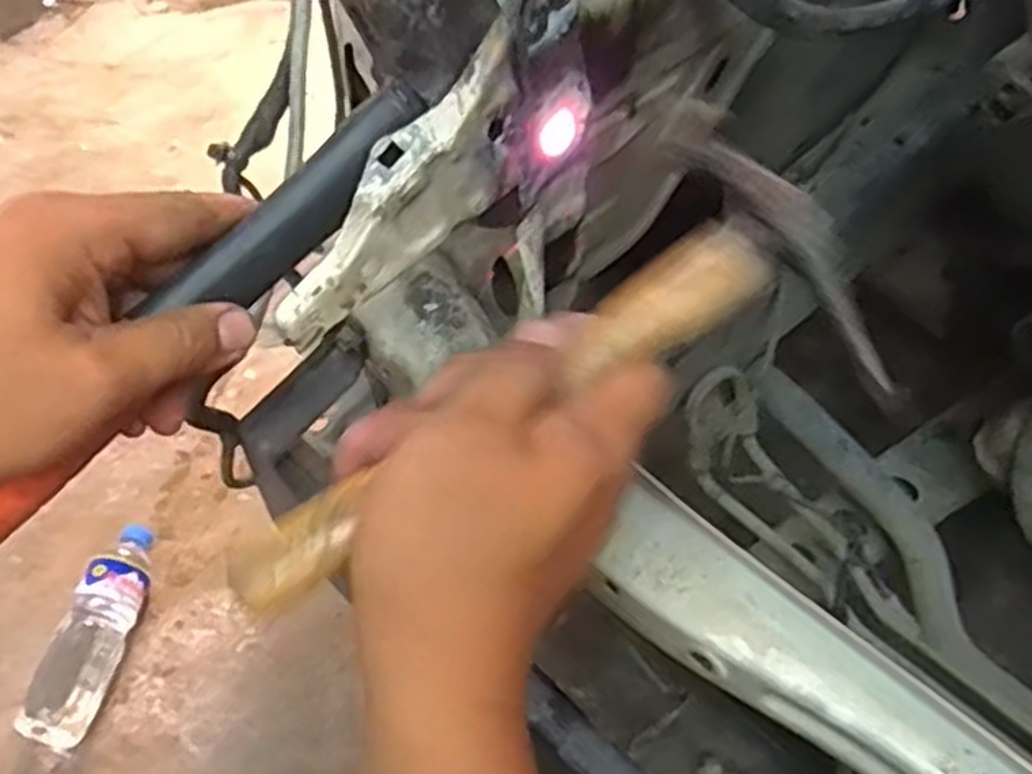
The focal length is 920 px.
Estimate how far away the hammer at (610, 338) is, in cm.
31.8
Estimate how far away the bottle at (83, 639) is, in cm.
88.9
